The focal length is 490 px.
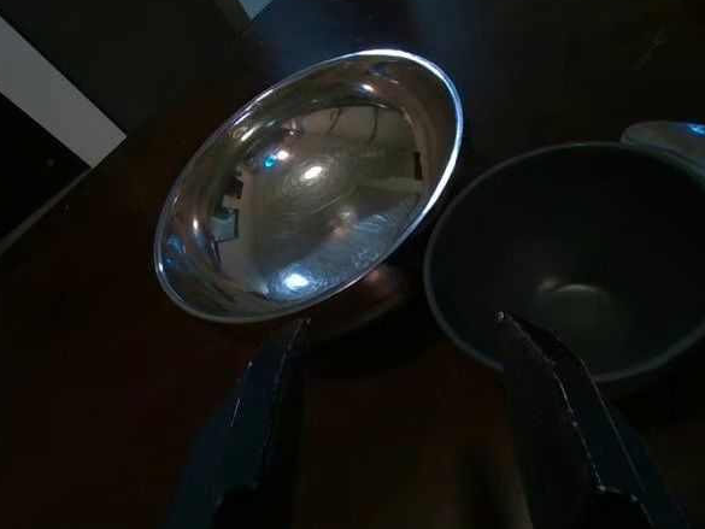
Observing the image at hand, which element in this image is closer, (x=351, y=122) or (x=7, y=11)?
(x=351, y=122)

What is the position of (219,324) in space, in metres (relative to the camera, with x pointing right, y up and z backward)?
(-0.057, -0.026, -0.208)

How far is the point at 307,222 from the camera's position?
280mm

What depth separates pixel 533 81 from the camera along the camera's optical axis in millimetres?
291

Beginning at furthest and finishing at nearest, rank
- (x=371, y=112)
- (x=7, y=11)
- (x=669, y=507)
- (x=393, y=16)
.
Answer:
(x=7, y=11), (x=393, y=16), (x=371, y=112), (x=669, y=507)

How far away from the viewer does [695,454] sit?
0.499 feet

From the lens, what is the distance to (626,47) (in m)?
0.27

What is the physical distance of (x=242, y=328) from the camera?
0.665ft

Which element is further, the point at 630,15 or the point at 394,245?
the point at 630,15

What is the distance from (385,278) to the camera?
0.620ft

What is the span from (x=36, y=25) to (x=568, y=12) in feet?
3.95

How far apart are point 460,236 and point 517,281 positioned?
0.114 ft

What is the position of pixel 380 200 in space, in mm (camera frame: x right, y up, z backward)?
(15, 35, -264)

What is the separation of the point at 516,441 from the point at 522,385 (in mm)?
11

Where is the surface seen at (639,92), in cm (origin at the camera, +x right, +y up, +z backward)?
(14.7, 8.9, -24.5)

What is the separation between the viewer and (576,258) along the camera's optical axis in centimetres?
20.1

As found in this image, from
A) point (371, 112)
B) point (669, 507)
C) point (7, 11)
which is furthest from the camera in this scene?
point (7, 11)

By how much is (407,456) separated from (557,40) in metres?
0.26

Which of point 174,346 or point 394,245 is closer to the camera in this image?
point 394,245

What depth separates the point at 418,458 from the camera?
19.3cm

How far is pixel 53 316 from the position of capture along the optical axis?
1.261 ft

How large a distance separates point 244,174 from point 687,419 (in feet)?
0.83
